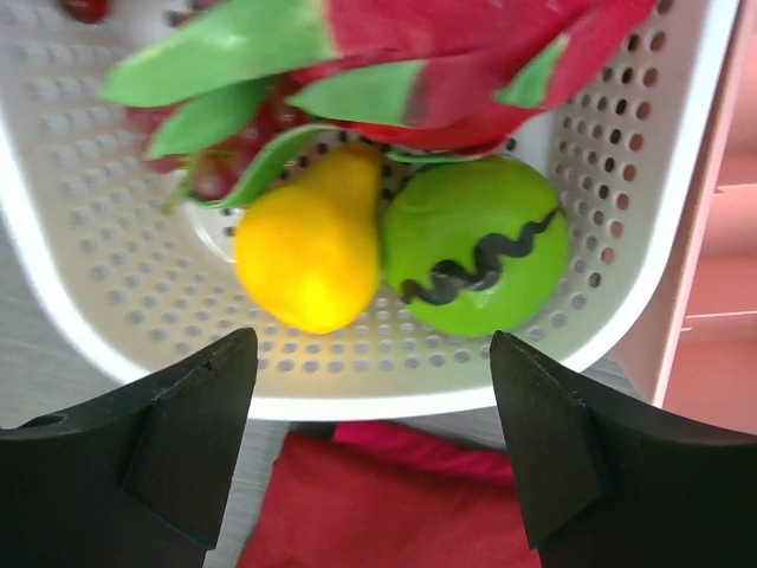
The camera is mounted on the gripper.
Say how far the red-green dragon fruit near (390,53) is from the yellow pear near (310,243).
A: 7.3 cm
B: 10.9 cm
C: 4.9 cm
A: 7.3 cm
Edge to edge, how wide is the yellow pear?
A: 6.1 cm
B: 4.2 cm
C: 8.9 cm
D: 13.0 cm
A: 6.1 cm
Determine whether the yellow pear or the red-green dragon fruit is closer to the camera.
A: the red-green dragon fruit
B: the yellow pear
A: the red-green dragon fruit
From this vantage point, how far off is the white perforated basket?
A: 8.7 cm
B: 4.1 cm
C: 18.4 cm
D: 39.3 cm
C: 18.4 cm
